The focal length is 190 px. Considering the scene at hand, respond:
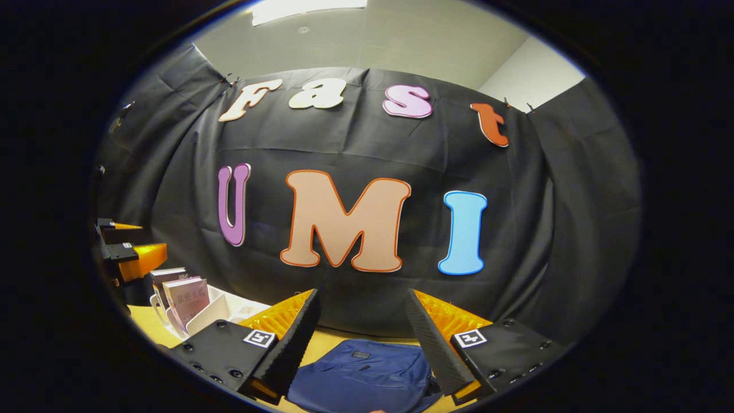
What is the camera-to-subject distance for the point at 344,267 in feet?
1.533

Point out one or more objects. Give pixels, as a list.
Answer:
- schoolbag (367, 374)
- yellow table (145, 328)

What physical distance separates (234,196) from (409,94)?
0.704 m

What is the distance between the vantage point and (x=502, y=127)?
0.509 meters

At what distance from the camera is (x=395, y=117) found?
0.504 m

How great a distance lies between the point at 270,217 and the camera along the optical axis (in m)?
0.481

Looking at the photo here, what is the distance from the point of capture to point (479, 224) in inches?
18.39

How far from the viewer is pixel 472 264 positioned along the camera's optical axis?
457 mm

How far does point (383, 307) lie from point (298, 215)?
1.262 ft

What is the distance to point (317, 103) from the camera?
518 millimetres

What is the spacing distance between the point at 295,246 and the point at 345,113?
0.474 meters

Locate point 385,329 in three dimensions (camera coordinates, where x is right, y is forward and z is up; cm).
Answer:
(6.0, 45.8, -43.6)

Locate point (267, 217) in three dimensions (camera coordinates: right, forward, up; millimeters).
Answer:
(-291, 482, -34)

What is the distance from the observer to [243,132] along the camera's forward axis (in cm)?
49.2

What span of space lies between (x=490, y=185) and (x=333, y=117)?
0.543 meters
